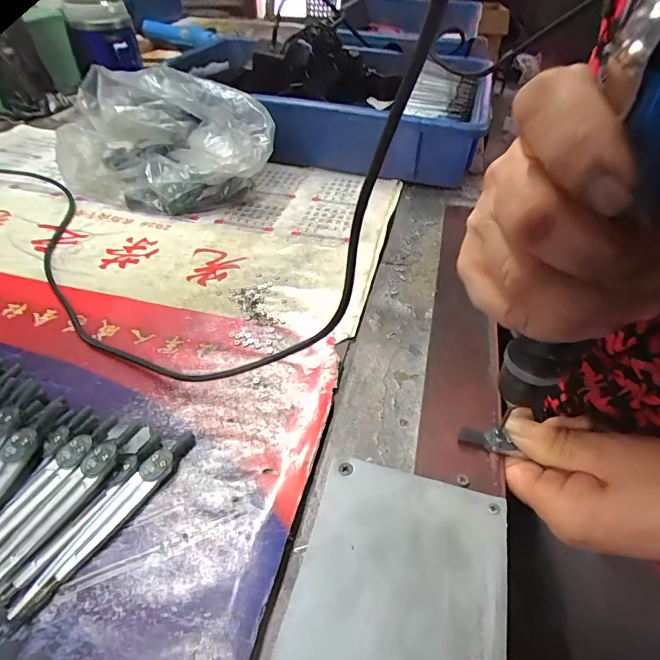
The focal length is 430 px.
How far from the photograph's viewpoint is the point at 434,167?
0.486 m

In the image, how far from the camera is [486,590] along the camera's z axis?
19.4cm

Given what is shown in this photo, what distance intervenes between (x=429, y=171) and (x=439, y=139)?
3.7 cm

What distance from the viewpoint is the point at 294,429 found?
261 mm

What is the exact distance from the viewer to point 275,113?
0.466m

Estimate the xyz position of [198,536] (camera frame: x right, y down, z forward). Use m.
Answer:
(-0.068, 0.106, 0.218)

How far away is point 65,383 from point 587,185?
12.33 inches

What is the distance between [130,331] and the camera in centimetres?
32.3

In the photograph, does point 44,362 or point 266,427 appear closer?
point 266,427

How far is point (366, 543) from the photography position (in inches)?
8.21

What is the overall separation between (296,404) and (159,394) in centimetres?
9.1

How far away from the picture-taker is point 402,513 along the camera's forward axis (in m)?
0.218

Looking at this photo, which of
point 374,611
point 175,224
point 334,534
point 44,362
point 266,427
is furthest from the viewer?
point 175,224

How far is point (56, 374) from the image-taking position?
0.295m

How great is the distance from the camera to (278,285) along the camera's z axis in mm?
360

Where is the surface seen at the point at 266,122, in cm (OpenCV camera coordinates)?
(-6.4, -20.9, 43.5)

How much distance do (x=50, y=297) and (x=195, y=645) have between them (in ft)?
0.936

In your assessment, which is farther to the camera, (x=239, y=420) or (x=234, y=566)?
(x=239, y=420)

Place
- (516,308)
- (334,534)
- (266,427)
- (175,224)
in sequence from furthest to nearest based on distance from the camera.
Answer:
(175,224)
(266,427)
(334,534)
(516,308)

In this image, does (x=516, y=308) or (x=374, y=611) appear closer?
(x=516, y=308)

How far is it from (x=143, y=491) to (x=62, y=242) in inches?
11.08

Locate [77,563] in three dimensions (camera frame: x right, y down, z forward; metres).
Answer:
(-0.121, 0.112, 0.205)

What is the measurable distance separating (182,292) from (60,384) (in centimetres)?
11.2
